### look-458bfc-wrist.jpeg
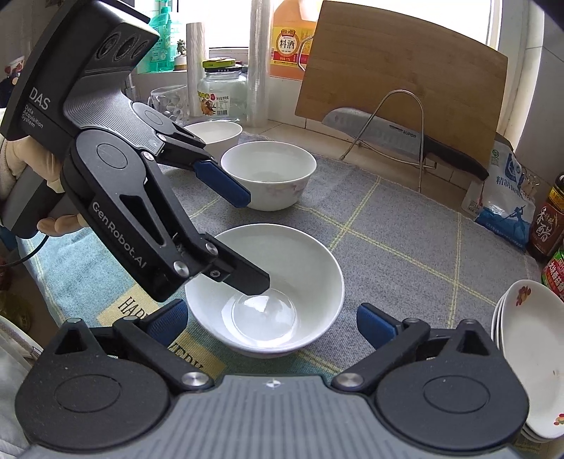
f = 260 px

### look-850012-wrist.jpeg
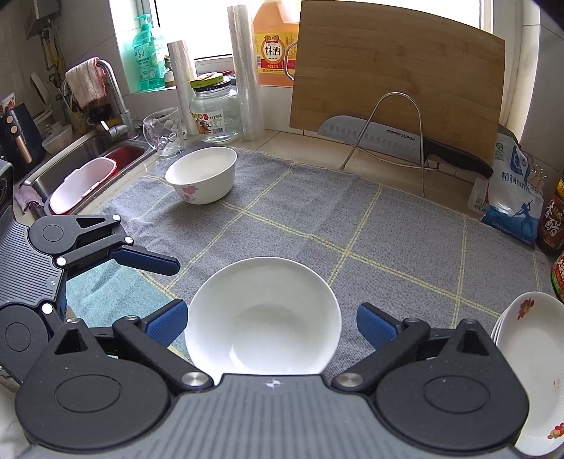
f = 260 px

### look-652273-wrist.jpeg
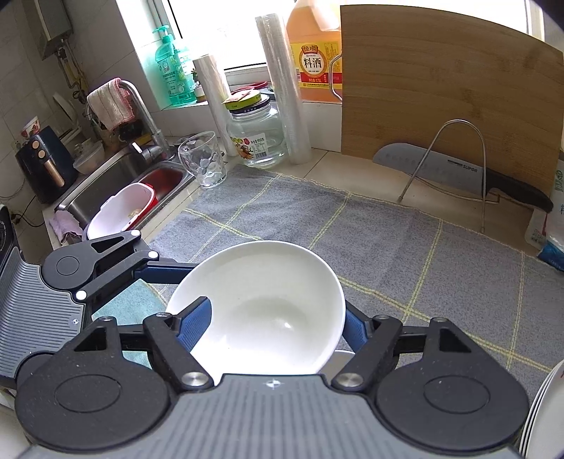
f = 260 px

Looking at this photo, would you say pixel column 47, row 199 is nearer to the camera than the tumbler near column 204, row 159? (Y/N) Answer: N
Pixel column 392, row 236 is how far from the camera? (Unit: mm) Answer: 335
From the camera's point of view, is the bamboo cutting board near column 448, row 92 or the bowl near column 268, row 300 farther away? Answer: bamboo cutting board
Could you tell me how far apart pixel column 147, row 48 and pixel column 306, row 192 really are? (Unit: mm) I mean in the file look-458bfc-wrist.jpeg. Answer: 261
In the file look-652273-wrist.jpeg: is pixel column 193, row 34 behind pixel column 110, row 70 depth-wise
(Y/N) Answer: N
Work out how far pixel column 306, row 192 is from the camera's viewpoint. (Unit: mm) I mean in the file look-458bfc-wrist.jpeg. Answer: 345
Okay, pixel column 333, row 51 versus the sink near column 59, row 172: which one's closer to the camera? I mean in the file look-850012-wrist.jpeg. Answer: pixel column 333, row 51
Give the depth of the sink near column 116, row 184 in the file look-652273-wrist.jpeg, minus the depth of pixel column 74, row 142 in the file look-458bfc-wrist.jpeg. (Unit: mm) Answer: 835
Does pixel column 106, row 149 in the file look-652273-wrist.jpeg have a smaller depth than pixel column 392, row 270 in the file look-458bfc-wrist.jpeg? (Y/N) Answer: N
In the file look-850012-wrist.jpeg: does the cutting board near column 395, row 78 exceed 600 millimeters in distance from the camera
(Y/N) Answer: N
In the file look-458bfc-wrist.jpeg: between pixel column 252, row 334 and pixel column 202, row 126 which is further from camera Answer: pixel column 202, row 126
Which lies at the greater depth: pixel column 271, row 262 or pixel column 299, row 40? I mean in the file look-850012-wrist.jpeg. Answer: pixel column 299, row 40
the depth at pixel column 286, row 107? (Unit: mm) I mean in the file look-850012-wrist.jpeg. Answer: 510
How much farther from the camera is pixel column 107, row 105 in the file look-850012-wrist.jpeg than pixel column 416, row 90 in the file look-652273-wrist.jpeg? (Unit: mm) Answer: 505
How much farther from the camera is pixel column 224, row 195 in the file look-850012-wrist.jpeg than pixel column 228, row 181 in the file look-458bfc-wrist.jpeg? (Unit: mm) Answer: 165
